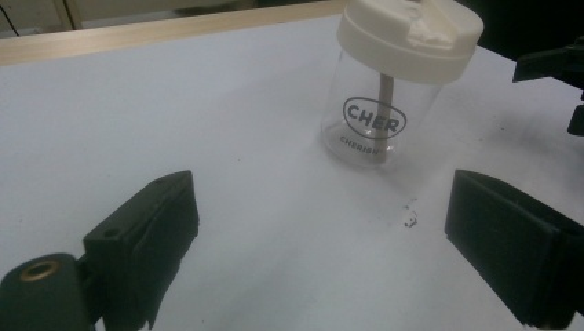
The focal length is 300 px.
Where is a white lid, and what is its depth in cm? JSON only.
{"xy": [411, 37], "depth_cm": 15.4}
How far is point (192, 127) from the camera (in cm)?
23.5
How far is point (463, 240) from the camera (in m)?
0.086
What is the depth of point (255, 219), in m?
0.186
